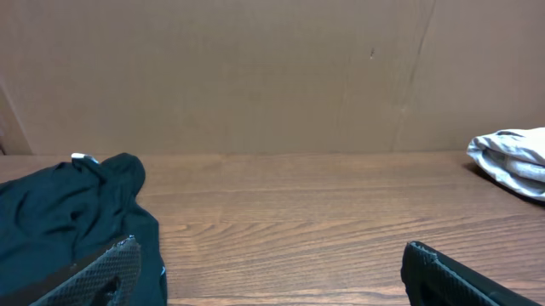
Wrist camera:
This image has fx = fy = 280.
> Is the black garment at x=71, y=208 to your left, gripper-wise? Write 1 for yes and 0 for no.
1
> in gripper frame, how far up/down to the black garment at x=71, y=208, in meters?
0.144 down
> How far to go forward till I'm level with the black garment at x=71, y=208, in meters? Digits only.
0.211
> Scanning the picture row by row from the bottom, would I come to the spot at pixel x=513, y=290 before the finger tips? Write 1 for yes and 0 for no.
1
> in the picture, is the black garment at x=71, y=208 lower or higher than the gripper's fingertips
higher
